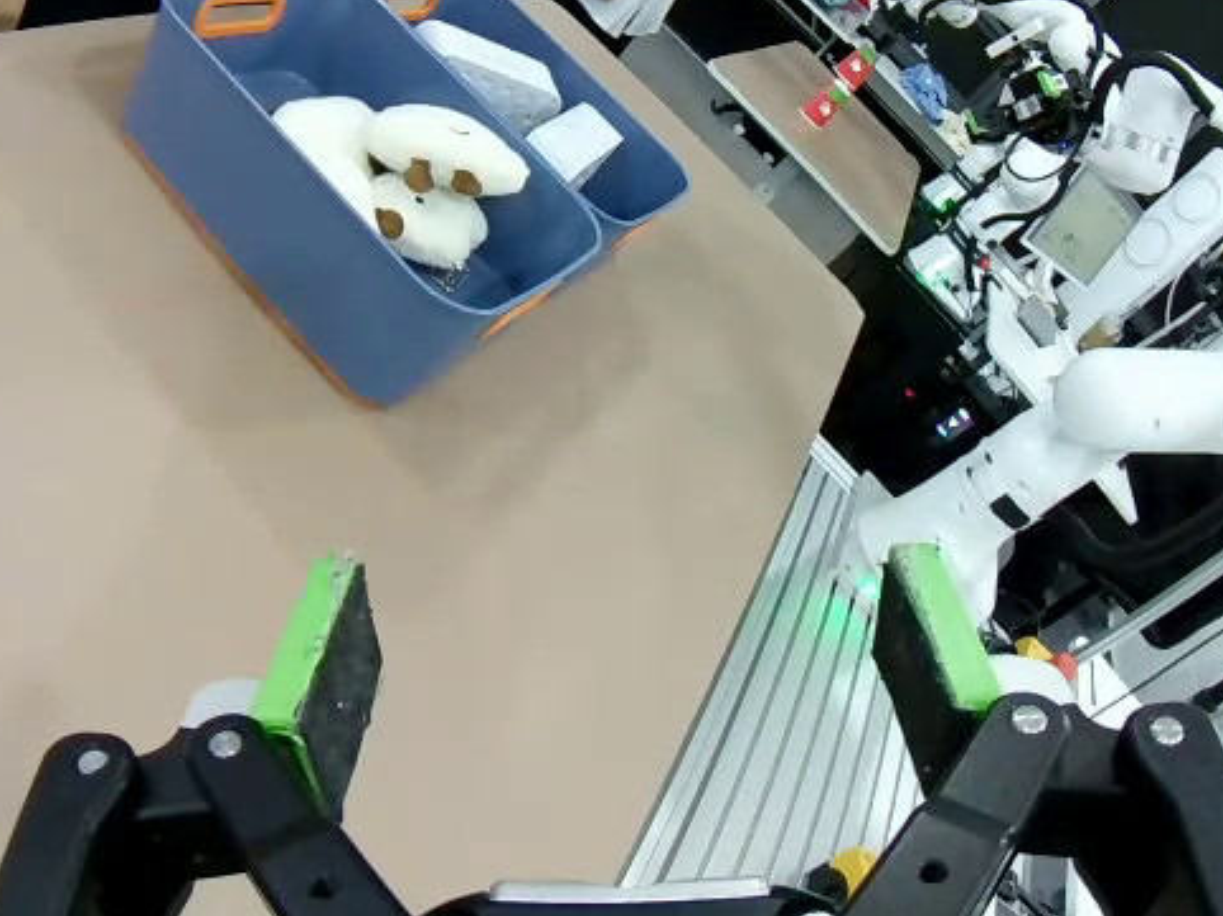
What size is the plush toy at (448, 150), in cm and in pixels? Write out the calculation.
Real span ≈ 9.7 cm
Edges: (368, 143), (522, 158)
Apparent span = √((522 − 368)² + (158 − 143)²) = 155 px
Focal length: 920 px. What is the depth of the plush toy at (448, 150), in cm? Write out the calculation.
Depth = focal length × real span ÷ apparent span = 920 × 9.7 ÷ 155 = 57.6 cm
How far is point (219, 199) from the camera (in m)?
0.47
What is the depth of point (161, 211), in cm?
46.9
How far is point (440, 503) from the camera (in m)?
0.48
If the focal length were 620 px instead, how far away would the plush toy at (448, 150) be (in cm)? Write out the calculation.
Depth = focal length × real span ÷ apparent span = 620 × 9.7 ÷ 155 = 38.8 cm
